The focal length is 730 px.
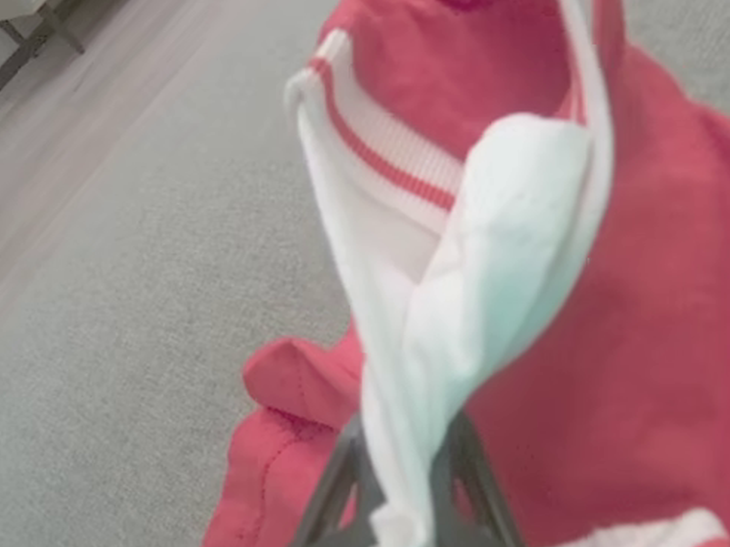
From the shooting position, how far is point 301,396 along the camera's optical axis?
20.1 cm

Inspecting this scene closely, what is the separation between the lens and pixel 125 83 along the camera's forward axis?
183.8 centimetres

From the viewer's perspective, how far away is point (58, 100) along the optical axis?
2.04 metres

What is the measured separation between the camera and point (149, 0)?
2.15 metres

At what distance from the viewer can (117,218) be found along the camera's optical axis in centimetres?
44.2

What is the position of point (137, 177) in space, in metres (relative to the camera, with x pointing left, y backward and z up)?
(0.139, -0.467, 0.057)

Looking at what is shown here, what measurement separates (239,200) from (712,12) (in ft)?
0.70

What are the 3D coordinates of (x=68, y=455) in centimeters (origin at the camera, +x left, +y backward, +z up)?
(13.4, -32.9, -8.3)

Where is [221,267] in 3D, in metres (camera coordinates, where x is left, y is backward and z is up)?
(0.064, -0.336, 0.002)

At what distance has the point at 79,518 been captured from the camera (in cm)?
30.1

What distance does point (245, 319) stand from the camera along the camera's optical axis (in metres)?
0.30

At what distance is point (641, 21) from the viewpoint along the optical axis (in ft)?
0.90

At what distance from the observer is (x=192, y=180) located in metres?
0.41
